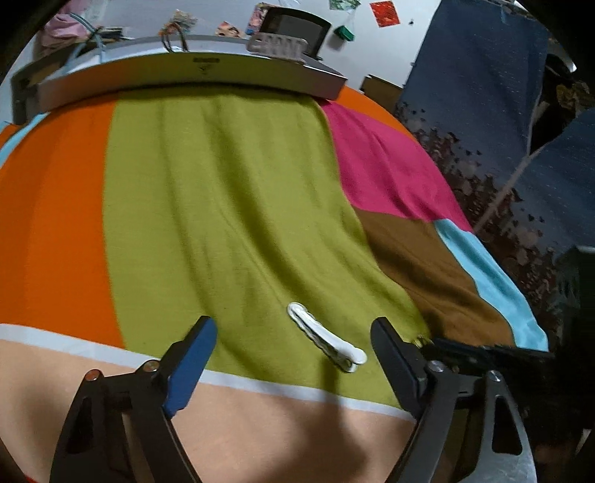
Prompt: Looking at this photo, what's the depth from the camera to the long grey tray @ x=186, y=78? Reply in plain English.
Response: Approximately 14.1 centimetres.

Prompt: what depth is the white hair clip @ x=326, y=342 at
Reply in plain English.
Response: About 12.4 centimetres.

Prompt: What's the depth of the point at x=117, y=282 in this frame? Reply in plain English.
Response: The point at x=117, y=282 sits about 8.5 centimetres away.

